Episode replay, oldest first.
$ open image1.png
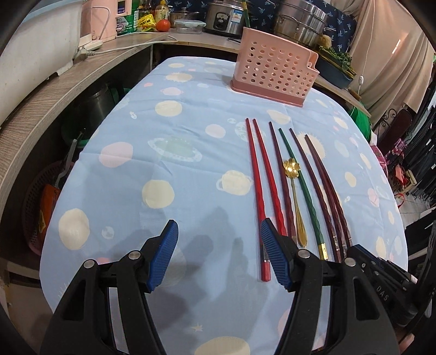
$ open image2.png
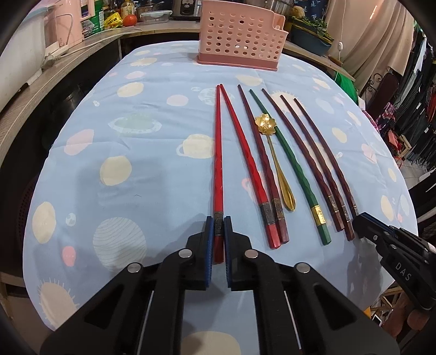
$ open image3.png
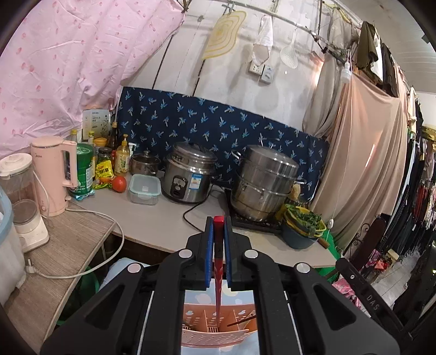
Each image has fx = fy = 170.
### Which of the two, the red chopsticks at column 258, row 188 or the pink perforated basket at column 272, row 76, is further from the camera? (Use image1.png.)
The pink perforated basket is more distant.

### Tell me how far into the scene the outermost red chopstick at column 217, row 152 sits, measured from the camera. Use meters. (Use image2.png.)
That's 0.163 metres.

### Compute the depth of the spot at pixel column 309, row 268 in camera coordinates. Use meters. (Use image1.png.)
I'd estimate 0.061 metres.

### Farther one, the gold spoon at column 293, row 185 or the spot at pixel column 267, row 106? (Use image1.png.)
The spot at pixel column 267, row 106.

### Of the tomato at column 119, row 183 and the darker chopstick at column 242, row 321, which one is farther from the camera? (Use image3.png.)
I'd go with the tomato.

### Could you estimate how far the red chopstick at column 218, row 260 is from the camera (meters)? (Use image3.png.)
It's about 0.113 metres away.

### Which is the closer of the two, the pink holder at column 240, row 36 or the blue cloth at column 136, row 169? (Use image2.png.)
The blue cloth is nearer the lens.

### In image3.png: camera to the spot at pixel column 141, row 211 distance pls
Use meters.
0.629 metres, roughly.

